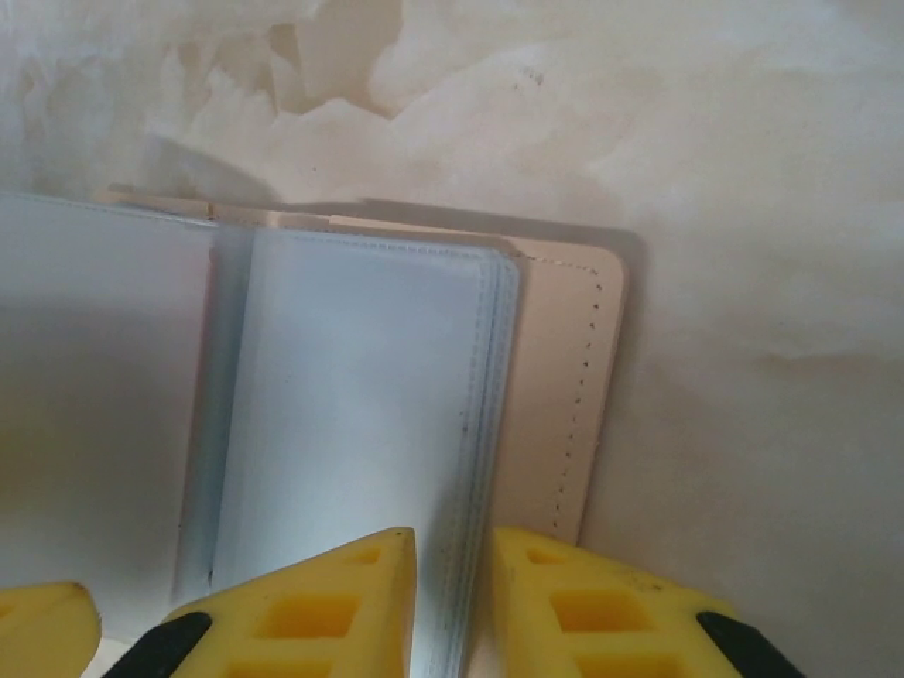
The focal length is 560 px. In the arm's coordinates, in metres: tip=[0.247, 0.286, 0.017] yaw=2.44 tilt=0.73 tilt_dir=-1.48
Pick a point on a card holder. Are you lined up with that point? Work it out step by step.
Card holder: at (565, 394)
Going straight down, the gripper lands at: (456, 554)
Offset right in the picture ≈ 0.018 m
Offset up in the picture ≈ 0.027 m
Picture right, in the arm's axes = (cos(yaw), sin(yaw)) = (cos(2.44), sin(2.44)) = (-0.764, 0.645)
Picture up, in the arm's axes = (-sin(yaw), cos(yaw)) = (-0.645, -0.764)
Move = offset right · picture right + offset up · picture up = 0.018 · (-0.764, 0.645) + 0.027 · (-0.645, -0.764) = (-0.031, -0.009) m
Goal = tip + move = (0.247, 0.286) + (-0.031, -0.009) = (0.216, 0.277) m
Distance to move = √((-0.031)² + (-0.009)²) = 0.032 m
Lined up (within 0.02 m)? 0.032 ≥ 0.02, so no
